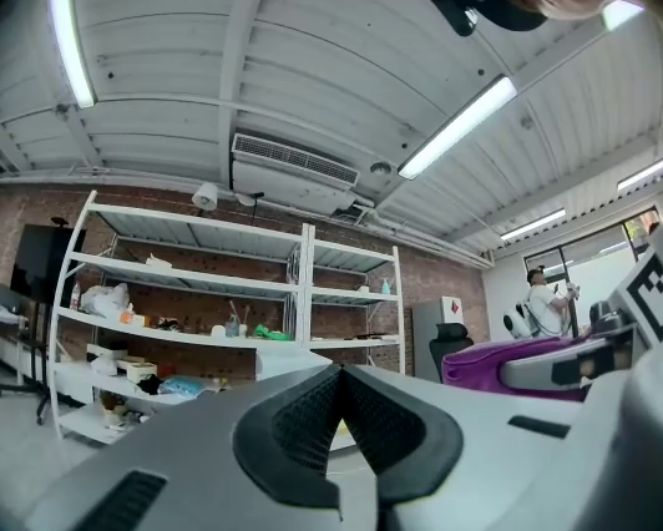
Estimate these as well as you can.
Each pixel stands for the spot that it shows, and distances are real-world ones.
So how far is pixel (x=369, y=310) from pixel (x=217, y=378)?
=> A string stretched from pixel (x=369, y=310) to pixel (x=217, y=378) would measure 1.85 meters.
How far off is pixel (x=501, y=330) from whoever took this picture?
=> The distance between the camera and pixel (x=501, y=330) comes out to 3.44 meters.
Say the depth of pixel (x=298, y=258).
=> The camera sees pixel (x=298, y=258) at a depth of 2.14 meters.
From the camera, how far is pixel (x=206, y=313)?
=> The picture puts pixel (x=206, y=313) at a depth of 1.62 meters.
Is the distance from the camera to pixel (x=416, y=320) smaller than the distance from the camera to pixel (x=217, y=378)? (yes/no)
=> no
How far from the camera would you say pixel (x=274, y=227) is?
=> The camera sees pixel (x=274, y=227) at a depth of 2.21 meters.
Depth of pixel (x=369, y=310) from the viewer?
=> Pixel (x=369, y=310) sits 2.30 meters from the camera.
